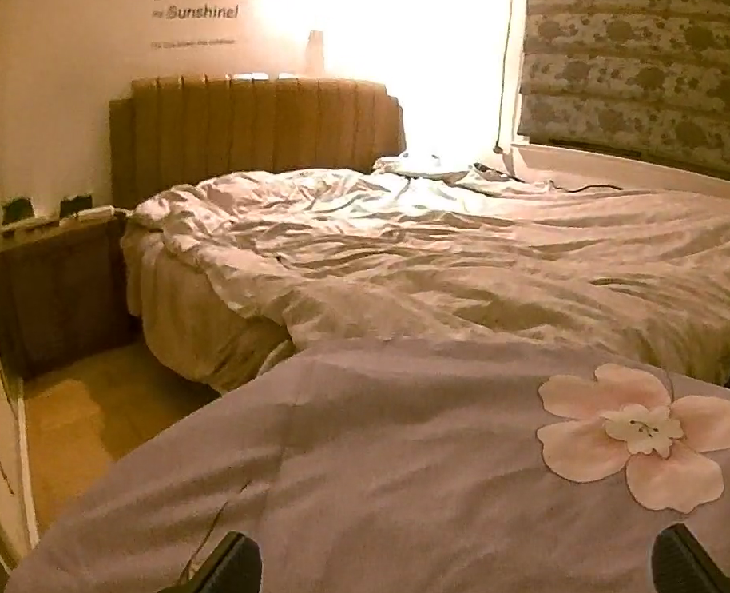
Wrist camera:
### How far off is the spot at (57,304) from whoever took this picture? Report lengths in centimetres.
158.7 cm

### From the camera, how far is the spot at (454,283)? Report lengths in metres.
0.814 m

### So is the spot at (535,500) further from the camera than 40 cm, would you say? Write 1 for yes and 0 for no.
0

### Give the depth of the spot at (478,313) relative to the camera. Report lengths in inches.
28.2 in

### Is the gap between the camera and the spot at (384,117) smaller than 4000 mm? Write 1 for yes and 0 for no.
1

